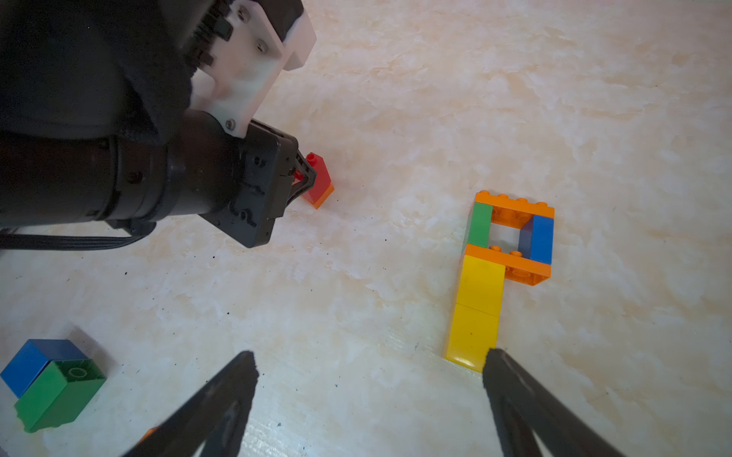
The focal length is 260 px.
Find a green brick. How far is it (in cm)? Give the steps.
Position in the image: (479, 219)
Endpoints: (476, 245), (481, 203)
Apparent size = √((481 - 476)² + (245 - 203)²) = 42 px
Actual size ≈ 3.8 cm
Distance = focal length · actual size / apparent size = 260 · 3.8 / 42 = 23.5 cm
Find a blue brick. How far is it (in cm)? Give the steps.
Position in the image: (537, 232)
Endpoints: (534, 260), (538, 215)
Apparent size = √((538 - 534)² + (260 - 215)²) = 45 px
Actual size ≈ 3.7 cm
Distance = focal length · actual size / apparent size = 260 · 3.7 / 45 = 21.4 cm
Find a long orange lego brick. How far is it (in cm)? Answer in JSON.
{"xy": [530, 272], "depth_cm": 20.2}
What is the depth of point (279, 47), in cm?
14.1
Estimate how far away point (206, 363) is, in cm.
24.2
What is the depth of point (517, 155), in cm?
28.2
